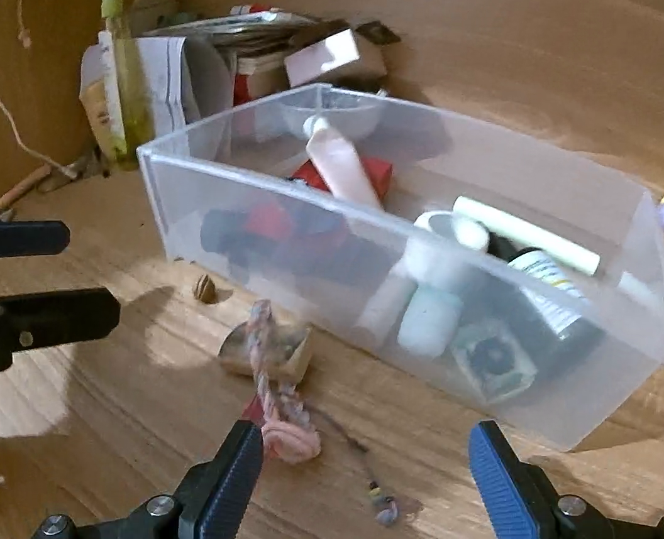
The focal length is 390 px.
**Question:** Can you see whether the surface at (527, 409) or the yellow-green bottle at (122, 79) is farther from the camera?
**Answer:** yellow-green bottle at (122, 79)

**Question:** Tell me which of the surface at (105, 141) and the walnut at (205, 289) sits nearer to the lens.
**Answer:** walnut at (205, 289)

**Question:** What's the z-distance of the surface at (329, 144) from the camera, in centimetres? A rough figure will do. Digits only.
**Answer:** 27

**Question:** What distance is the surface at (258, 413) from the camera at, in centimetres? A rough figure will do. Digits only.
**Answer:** 14

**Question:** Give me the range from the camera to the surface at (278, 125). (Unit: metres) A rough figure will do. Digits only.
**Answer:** 0.27

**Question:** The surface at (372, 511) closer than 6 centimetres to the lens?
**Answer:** no

